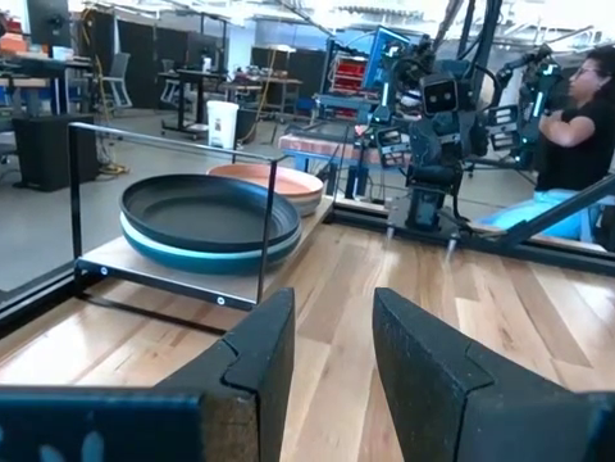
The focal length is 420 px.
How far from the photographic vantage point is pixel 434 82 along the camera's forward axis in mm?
562

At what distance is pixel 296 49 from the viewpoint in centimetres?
455.9

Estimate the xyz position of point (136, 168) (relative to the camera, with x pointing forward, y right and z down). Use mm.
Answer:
(4320, -1796, -651)

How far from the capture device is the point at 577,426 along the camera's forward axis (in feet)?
0.13

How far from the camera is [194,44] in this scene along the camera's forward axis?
4627 millimetres

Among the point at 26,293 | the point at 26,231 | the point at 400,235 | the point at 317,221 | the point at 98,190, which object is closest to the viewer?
the point at 26,293

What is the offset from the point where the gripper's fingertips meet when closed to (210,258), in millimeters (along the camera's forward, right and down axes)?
(279, -99, 6)

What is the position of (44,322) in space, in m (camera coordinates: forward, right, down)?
(0.393, -0.255, 0.089)

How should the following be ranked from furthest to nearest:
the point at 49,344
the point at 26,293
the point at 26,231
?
the point at 26,231 → the point at 26,293 → the point at 49,344

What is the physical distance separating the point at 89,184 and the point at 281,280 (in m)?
3.79

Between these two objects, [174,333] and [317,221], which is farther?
[317,221]

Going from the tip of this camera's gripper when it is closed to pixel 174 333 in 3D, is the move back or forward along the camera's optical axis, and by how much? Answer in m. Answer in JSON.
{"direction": "forward", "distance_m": 0.295}

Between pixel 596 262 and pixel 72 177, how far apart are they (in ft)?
2.55

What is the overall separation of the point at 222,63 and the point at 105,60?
1.23 metres

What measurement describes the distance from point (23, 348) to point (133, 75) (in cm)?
489.3

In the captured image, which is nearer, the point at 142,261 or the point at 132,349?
the point at 132,349

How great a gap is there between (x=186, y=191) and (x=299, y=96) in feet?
14.47

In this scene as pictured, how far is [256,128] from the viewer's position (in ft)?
15.89

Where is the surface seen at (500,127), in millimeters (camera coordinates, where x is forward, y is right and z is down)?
(556, 257, -138)

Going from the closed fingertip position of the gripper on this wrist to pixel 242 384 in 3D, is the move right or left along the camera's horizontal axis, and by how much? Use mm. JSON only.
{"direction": "left", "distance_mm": 18}

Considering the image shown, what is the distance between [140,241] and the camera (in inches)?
15.76

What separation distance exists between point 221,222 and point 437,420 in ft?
1.44

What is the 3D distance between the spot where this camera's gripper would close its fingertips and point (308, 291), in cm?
41.2

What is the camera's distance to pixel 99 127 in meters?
0.38

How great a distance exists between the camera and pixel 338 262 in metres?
0.62

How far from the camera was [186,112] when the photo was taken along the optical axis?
4.84 m

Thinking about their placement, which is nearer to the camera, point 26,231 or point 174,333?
point 174,333
